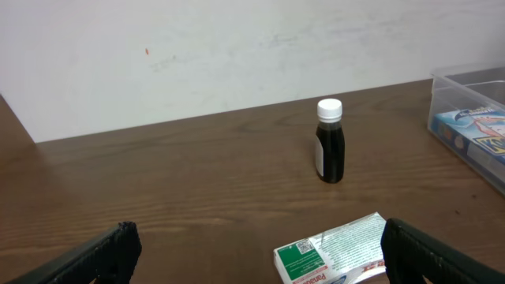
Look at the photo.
1. To bring the bottle at pixel x=330, y=144 and the gripper together by moving only the bottle at pixel x=330, y=144, which way should it go in the camera view: right or left?
[A] right
[B] left
B
2. If a tool sits on the right side of the bottle at pixel x=330, y=144 in the camera's view and pushes it sideways, will the bottle at pixel x=330, y=144 move away from the gripper?
[A] no
[B] yes
A
3. Assuming x increases rightward, does the container at pixel x=467, y=109 have a larger x-coordinate than the image's centre pixel?
[A] yes
[B] no
A
